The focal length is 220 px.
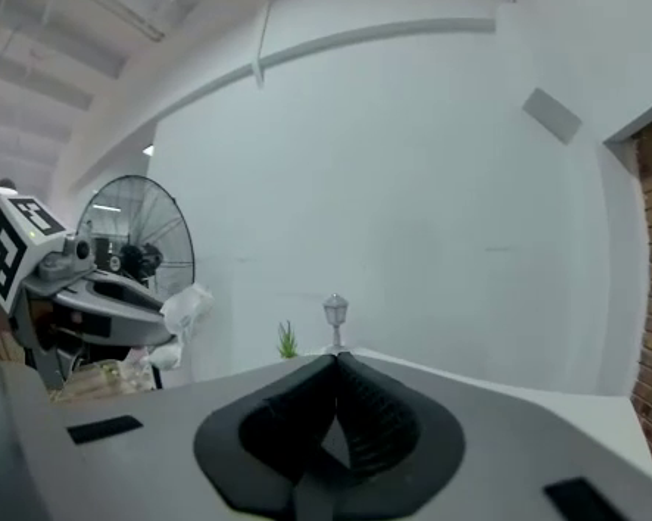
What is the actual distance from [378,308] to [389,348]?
0.563 ft

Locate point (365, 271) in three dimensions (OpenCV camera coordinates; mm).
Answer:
(163, 46, 903)

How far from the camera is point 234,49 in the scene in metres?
1.117

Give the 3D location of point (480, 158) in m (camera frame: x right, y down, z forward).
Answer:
(0.631, -0.407, 0.732)

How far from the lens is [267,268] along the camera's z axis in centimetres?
106.4

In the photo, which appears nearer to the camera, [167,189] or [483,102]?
[483,102]

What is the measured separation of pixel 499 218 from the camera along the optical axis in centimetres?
71.9

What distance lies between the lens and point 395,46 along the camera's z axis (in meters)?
0.819

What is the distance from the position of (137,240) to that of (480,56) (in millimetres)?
2002

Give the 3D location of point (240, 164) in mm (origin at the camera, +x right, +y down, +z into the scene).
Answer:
(-480, -530, 1125)

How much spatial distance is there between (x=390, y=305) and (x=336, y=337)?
0.928 ft

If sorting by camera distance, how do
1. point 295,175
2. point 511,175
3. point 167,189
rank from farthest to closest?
point 167,189
point 295,175
point 511,175

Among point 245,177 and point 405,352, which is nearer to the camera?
point 405,352

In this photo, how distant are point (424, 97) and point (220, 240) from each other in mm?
1265

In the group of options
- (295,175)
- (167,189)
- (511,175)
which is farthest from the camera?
(167,189)

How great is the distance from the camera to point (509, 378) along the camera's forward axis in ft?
2.316

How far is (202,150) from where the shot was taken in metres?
1.241

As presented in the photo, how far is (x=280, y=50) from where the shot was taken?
3.213 ft

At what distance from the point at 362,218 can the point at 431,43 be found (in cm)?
100.8

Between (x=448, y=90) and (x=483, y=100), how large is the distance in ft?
0.548

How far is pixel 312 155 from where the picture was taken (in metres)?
0.977

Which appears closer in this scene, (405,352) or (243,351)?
(405,352)

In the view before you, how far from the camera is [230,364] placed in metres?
1.166
